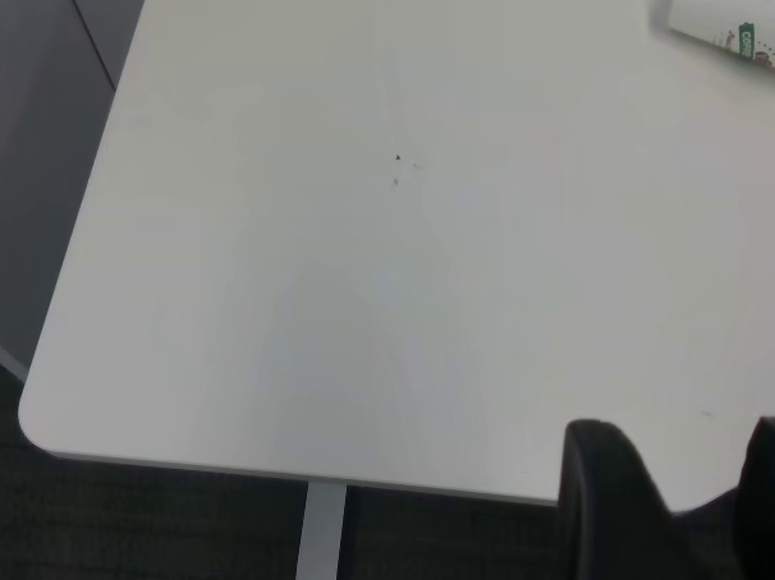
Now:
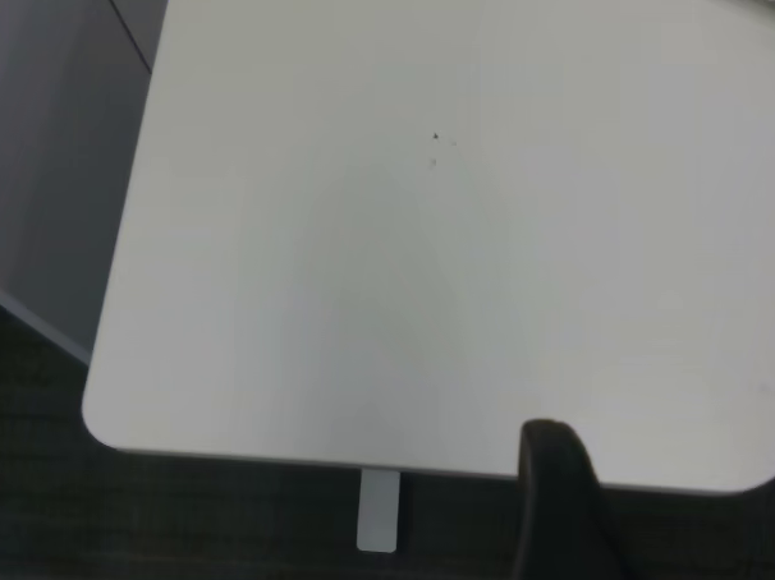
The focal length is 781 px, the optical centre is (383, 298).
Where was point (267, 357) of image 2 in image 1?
[217, 364]
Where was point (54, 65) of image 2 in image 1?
[16, 74]
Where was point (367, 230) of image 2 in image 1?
[326, 243]
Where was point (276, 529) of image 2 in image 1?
[213, 566]
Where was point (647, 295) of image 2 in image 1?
[599, 320]
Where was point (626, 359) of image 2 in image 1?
[576, 381]
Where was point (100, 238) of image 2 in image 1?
[49, 253]
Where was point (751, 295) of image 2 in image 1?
[699, 324]
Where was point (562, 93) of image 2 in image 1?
[522, 123]
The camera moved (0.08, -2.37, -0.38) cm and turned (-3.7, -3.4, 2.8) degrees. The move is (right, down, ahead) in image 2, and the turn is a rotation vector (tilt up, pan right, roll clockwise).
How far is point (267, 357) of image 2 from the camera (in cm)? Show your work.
Same point in image 1: (217, 364)
Lens distortion: small
Corrected for the turn = (217, 364) rotated by (3.7, 3.4, -2.8) degrees = (268, 320)
Parallax in y = 320 − 357 = -37 px
Pixels from centre = 320 − 298 = 22 px
Depth = (focal length × move down − pixels from centre × move ahead) / parallax = (781 × (-2.37) − 22 × (-0.38)) / (-37) = (-1850.97 − (-8.36)) / (-37) = -1842.61 / (-37) = 49.8 cm
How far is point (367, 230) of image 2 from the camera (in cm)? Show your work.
Same point in image 1: (326, 243)
Lens distortion: small
Corrected for the turn = (326, 243) rotated by (3.7, 3.4, -2.8) degrees = (368, 194)
Parallax in y = 194 − 230 = -36 px
Pixels from centre = 194 − 298 = -104 px
Depth = (focal length × move down − pixels from centre × move ahead) / parallax = (781 × (-2.37) − (-104) × (-0.38)) / (-36) = (-1850.97 − 39.52) / (-36) = -1890.49 / (-36) = 52.5 cm
